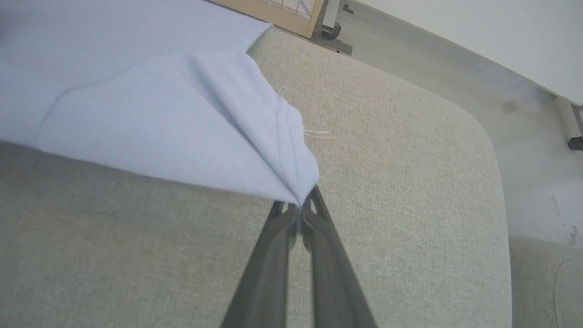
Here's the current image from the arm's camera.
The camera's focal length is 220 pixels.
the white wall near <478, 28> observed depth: 0.757 m
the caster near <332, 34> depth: 0.758 m
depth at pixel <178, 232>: 0.164 m
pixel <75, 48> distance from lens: 0.195 m
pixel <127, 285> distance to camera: 0.146 m
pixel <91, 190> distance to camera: 0.160 m
